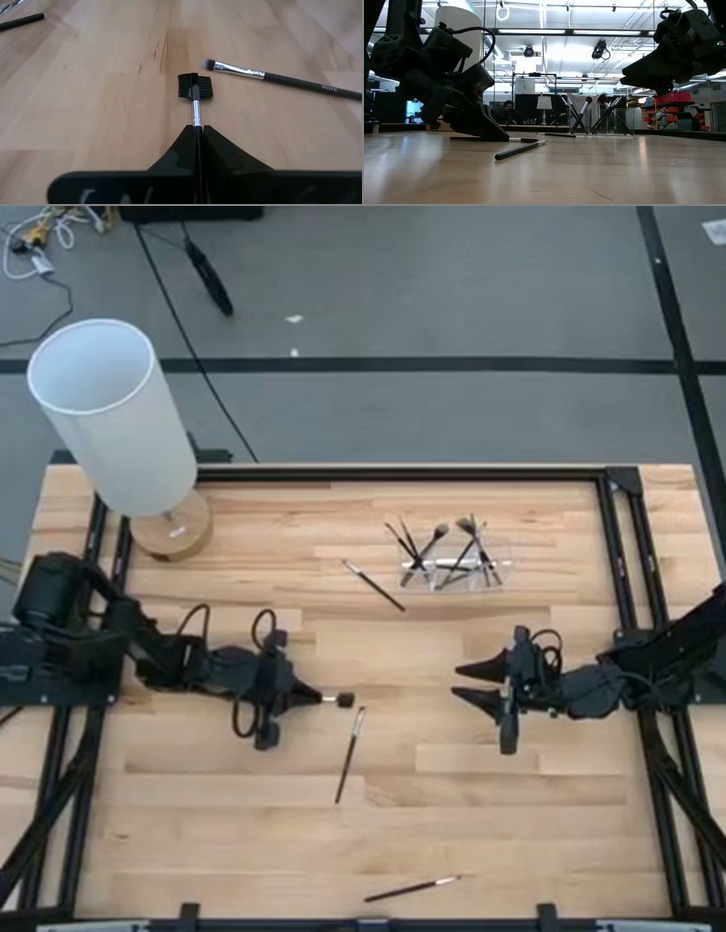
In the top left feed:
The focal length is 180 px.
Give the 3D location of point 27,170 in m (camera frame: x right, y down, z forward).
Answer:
(-0.062, 0.027, 0.072)

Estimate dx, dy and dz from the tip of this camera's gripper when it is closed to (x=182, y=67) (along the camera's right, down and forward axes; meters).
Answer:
(-0.010, -0.041, 0.002)

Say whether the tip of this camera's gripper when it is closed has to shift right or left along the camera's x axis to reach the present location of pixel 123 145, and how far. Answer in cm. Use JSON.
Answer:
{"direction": "left", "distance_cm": 3.7}

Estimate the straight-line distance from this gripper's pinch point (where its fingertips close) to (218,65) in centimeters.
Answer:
4.3

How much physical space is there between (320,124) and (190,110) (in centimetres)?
7.0

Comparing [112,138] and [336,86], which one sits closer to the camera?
[112,138]

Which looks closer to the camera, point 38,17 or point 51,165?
point 51,165

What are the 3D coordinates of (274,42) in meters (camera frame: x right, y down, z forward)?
(0.067, -0.044, 0.132)

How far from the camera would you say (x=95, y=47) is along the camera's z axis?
115 millimetres

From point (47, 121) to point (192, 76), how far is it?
0.075m

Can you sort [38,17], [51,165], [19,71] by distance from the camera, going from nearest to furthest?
[51,165], [19,71], [38,17]

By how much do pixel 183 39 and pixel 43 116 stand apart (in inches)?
3.66

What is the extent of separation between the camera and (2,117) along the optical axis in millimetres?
84

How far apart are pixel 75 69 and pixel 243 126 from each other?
0.319ft

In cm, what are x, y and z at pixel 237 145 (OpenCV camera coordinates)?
(2.6, 2.0, 8.6)

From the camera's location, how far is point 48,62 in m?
0.105

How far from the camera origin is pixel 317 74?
0.385 feet

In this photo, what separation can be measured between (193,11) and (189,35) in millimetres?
33

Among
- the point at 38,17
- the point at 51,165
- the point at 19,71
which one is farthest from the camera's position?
the point at 38,17

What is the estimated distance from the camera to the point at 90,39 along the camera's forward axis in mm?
118

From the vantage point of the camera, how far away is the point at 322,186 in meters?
0.029

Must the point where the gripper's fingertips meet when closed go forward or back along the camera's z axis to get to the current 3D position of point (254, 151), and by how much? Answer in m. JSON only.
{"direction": "back", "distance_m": 0.025}

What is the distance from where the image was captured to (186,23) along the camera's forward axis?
137 millimetres

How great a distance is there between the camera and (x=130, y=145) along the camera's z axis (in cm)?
8.1

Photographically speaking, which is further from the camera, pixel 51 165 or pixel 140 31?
pixel 140 31

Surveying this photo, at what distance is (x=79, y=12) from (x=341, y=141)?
7.26 inches

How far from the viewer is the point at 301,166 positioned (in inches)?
3.24
